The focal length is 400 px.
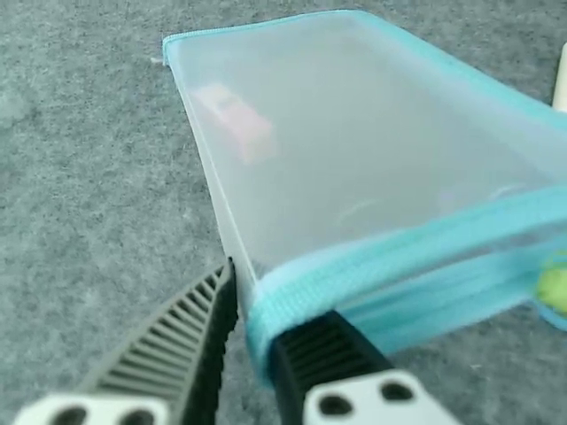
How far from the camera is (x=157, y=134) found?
0.21 m

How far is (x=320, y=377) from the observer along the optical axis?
3.24 inches

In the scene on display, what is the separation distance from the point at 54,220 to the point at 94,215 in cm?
1.9

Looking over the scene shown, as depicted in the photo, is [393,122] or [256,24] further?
[256,24]

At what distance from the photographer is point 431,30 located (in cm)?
24.5

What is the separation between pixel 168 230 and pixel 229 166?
0.140 ft

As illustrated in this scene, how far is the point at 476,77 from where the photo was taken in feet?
0.69

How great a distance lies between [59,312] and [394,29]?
0.24 meters

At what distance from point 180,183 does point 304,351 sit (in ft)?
0.43

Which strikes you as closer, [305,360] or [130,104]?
[305,360]

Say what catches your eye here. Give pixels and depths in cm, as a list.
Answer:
- teal hem (293, 292): 9.9 cm

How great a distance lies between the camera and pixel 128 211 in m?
0.20

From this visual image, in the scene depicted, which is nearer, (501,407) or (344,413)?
(344,413)

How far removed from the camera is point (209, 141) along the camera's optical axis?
0.20 metres

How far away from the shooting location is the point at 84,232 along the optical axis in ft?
0.64

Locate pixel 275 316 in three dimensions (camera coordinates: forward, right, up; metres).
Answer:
(0.097, -0.002, -0.024)

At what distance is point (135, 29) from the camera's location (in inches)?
9.76

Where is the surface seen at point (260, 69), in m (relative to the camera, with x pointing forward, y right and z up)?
(0.229, -0.012, 0.084)
